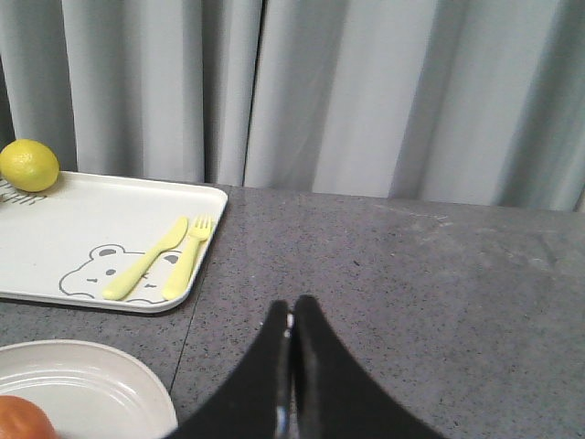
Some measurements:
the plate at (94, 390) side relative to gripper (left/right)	Left
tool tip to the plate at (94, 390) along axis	0.16 m
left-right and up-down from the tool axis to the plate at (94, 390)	0.15 m left, then 0.17 m down
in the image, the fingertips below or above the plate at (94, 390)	Above
